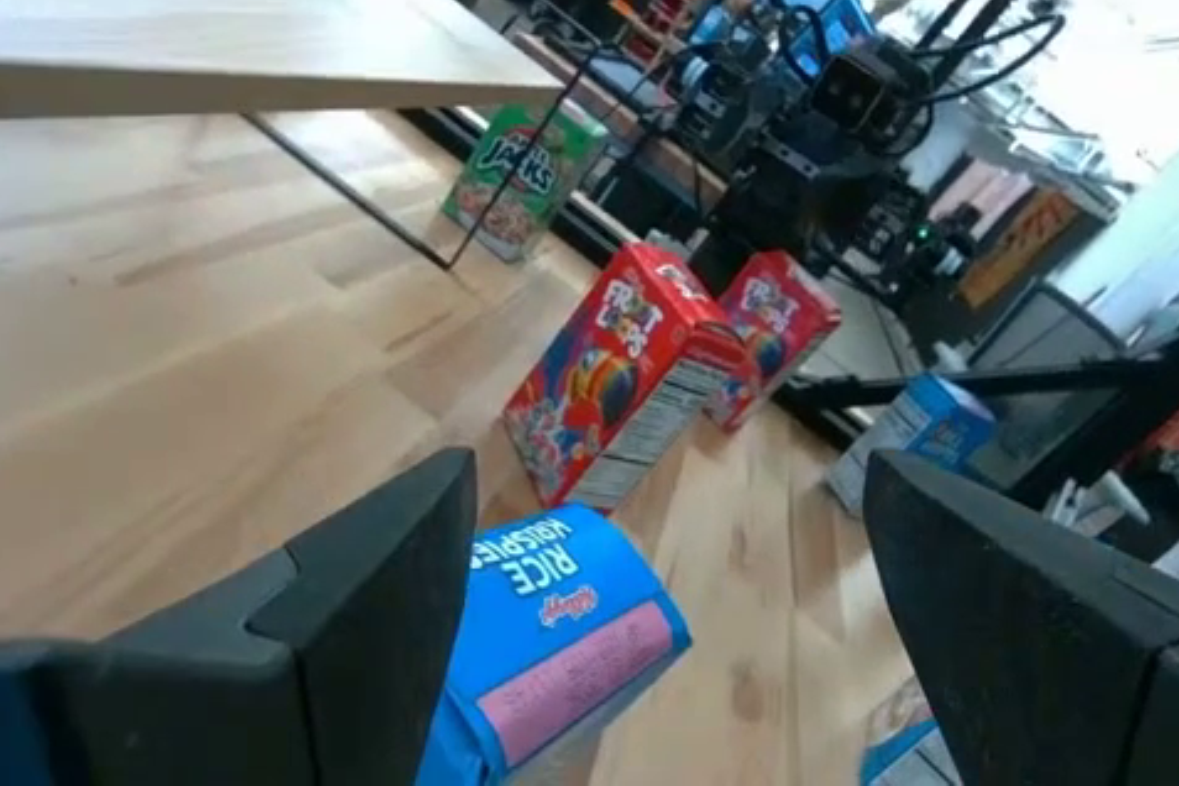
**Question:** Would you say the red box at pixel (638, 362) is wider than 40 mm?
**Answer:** Yes.

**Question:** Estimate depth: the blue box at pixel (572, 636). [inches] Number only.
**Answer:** 5.6

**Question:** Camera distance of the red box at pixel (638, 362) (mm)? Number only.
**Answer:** 373

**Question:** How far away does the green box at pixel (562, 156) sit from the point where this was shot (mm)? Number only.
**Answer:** 586

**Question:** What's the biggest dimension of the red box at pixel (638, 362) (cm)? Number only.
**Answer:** 12.9

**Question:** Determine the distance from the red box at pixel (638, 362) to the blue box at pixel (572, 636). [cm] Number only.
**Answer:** 23.5

